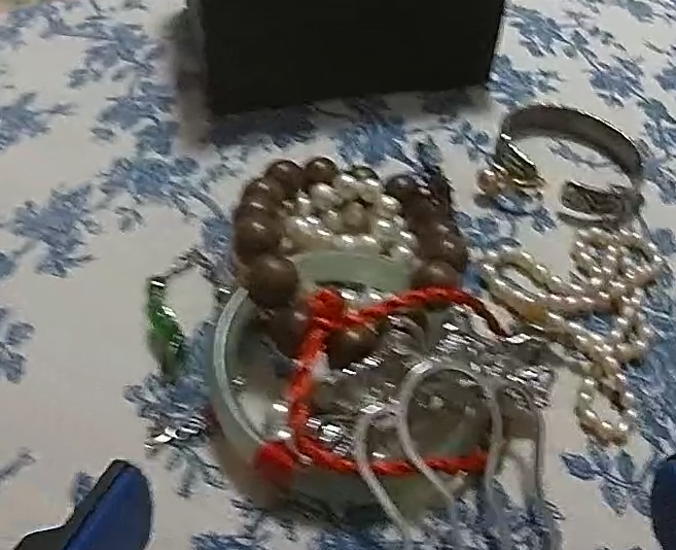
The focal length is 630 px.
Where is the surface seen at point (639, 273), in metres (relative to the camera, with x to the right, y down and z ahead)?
(0.097, -0.001, 0.189)

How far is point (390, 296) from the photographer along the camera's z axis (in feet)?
0.52

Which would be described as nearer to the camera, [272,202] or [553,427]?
[553,427]

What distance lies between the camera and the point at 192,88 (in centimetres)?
26.7

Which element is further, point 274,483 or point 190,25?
point 190,25

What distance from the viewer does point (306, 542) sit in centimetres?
13.6

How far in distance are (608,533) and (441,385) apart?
0.06 metres

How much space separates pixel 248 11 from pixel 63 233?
103 mm

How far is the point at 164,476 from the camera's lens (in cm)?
14.6

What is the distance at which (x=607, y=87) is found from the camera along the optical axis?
288mm

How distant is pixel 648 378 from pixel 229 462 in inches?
4.74

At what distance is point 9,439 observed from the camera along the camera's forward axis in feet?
0.49

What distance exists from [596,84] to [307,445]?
0.798 ft

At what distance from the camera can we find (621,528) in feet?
0.45

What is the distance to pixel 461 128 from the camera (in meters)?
0.25

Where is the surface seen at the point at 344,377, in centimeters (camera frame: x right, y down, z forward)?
(0.1, 2.3, 14.3)

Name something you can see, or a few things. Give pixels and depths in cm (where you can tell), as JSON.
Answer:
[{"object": "red cord", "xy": [374, 369]}, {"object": "pale jade bangle", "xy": [240, 379]}, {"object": "brown bead bracelet", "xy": [291, 214]}, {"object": "silver bangle", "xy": [574, 132]}, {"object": "black open box", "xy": [343, 8], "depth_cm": 22.9}]

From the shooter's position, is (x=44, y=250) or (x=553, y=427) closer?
(x=553, y=427)
